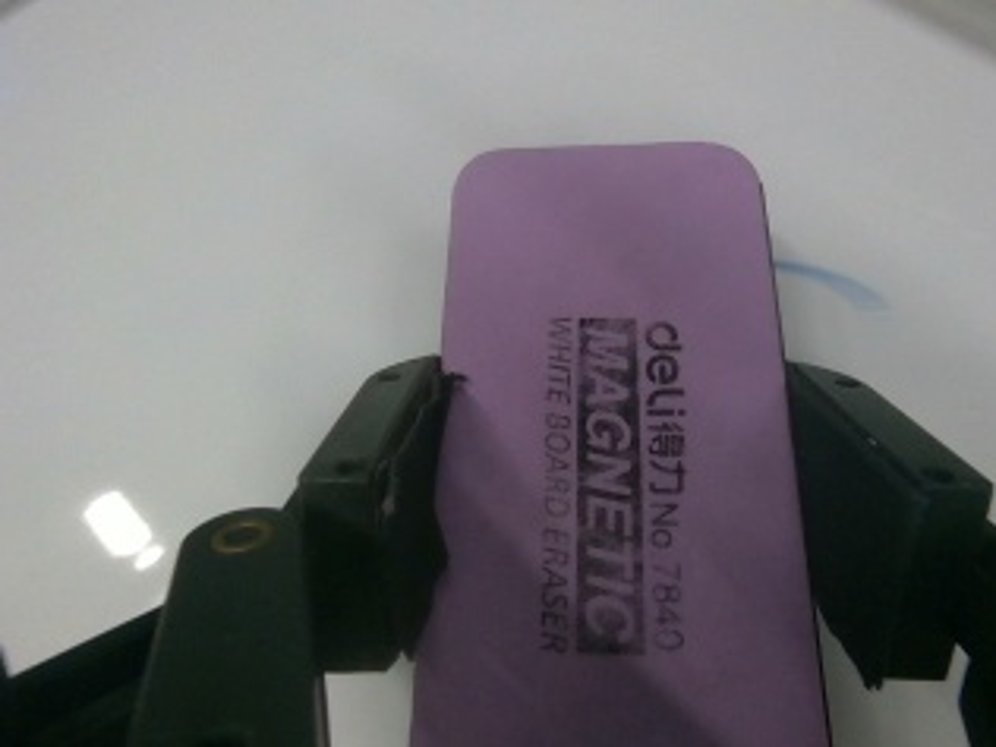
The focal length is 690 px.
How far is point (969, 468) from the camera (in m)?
0.067
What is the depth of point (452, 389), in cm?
8.8
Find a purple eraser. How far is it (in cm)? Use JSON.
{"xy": [619, 641], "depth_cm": 7.6}
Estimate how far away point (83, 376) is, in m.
0.137
